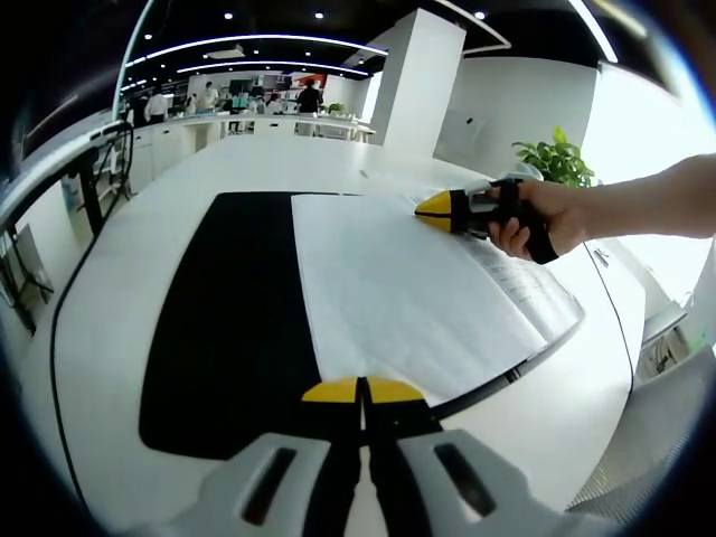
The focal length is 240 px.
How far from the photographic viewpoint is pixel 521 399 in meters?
0.121

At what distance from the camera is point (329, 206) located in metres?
0.294

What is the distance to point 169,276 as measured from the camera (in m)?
0.149

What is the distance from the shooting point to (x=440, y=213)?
27.7 centimetres

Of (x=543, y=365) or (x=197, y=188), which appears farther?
(x=197, y=188)

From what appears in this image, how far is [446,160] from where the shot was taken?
3162 millimetres

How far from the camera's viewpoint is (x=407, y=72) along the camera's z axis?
1986 mm

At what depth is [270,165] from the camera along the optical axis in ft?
1.418

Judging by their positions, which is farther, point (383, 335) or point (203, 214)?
point (203, 214)

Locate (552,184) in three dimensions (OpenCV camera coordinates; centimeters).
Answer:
(21.7, -9.6, 18.9)

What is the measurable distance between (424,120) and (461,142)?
0.741m

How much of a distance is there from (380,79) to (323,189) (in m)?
3.167

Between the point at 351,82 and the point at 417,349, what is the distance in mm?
7198

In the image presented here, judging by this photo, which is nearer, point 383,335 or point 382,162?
point 383,335

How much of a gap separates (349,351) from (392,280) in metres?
0.080

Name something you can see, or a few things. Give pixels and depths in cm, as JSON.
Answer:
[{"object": "blank turned page", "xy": [414, 302], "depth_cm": 18.0}]

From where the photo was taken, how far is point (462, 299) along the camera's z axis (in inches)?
7.51

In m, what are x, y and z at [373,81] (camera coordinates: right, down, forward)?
(0.330, -5.073, 4.894)
